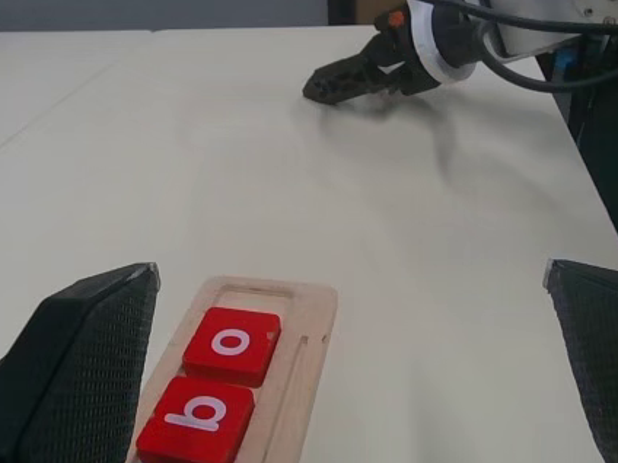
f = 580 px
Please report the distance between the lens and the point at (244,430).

roughly 186 mm

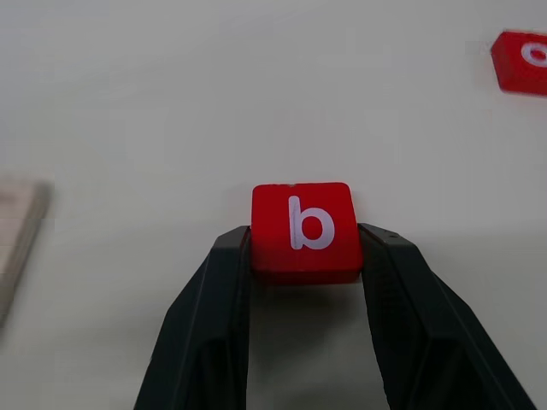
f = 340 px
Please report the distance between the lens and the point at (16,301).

roughly 104 mm

